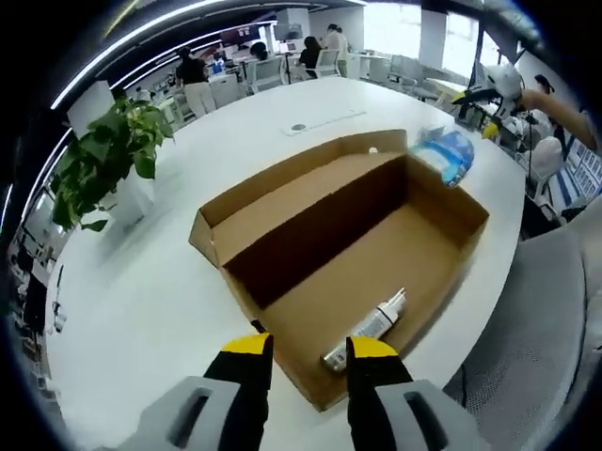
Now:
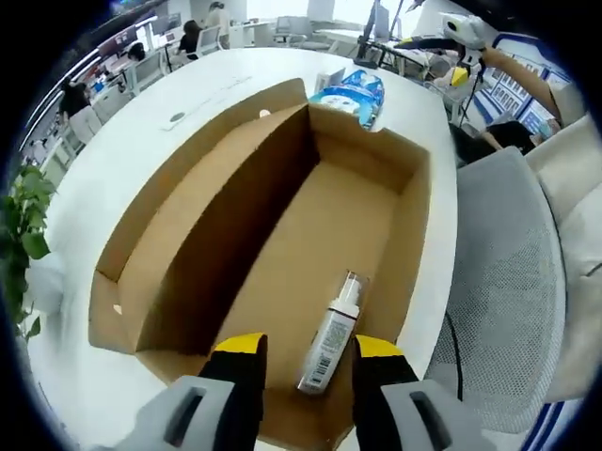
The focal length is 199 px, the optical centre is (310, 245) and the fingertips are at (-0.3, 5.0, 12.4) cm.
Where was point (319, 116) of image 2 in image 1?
[413, 166]
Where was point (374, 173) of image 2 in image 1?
[445, 224]
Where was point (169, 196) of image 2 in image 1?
[281, 187]
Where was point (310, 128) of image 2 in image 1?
[405, 173]
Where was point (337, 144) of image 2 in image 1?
[422, 192]
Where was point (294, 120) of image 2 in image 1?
[393, 164]
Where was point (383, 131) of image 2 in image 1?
[457, 190]
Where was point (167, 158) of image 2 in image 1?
[286, 158]
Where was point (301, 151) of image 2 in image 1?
[393, 189]
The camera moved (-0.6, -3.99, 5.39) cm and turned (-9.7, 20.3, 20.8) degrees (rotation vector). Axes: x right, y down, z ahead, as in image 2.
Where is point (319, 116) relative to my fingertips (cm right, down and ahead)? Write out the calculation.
Match in image 1: (413, 166)
Lens distortion: too large to triangulate
Depth ≈ 19.5 cm
Right of the camera ≈ 1.0 cm
Down from the camera ≈ -14.9 cm
Offset = (right, down, depth) - fingertips = (1.0, -14.9, 19.5) - (-0.3, 5.0, 12.4) = (1.3, -19.9, 7.1) cm
If I closed now, would that point be between the fingertips? no
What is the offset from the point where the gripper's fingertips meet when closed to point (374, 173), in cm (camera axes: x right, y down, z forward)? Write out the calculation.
Match in image 1: (445, 224)
Lens distortion: too large to triangulate
Depth ≈ 24.0 cm
Right of the camera ≈ 8.5 cm
Down from the camera ≈ -9.5 cm
Offset = (right, down, depth) - fingertips = (8.5, -9.5, 24.0) - (-0.3, 5.0, 12.4) = (8.8, -14.5, 11.6) cm
If I closed now, would that point be between the fingertips? no
